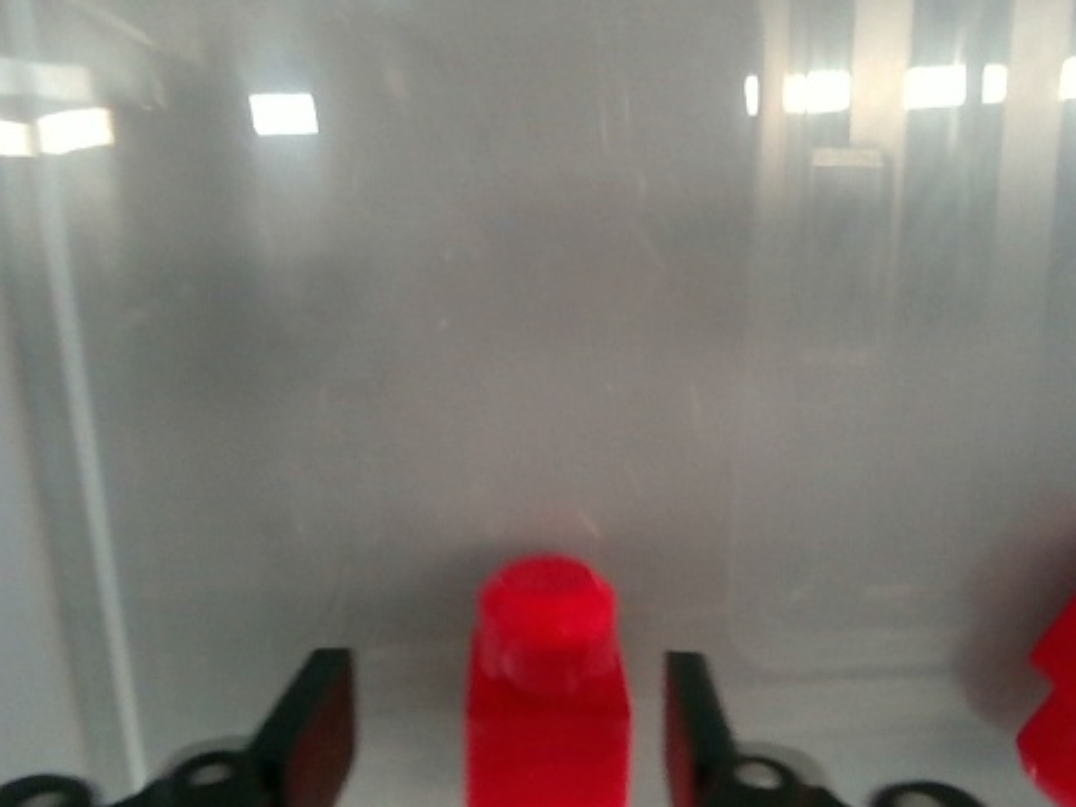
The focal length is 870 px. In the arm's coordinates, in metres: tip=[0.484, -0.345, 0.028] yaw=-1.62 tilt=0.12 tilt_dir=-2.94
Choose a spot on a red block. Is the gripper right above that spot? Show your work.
Red block: pixel (545, 720)
Spot straight below the gripper: (506, 728)
Error right in the picture ≈ 0.008 m
Error up in the picture ≈ 0.006 m
Picture right, in the arm's axes = (cos(yaw), sin(yaw)) = (cos(-1.62), sin(-1.62)) = (-0.049, -0.999)
Picture up, in the arm's axes = (-sin(yaw), cos(yaw)) = (0.999, -0.049)
Move = error right × picture right + error up × picture up = 0.008 × (-0.049, -0.999) + 0.006 × (0.999, -0.049) = (0.006, -0.008) m
New position = tip + move = (0.484, -0.345) + (0.006, -0.008) = (0.490, -0.353) m
Length of the move = √(0.006² + (-0.008)²) = 0.010 m
Lined up (within 0.02 m)? 0.010 < 0.02, so yes
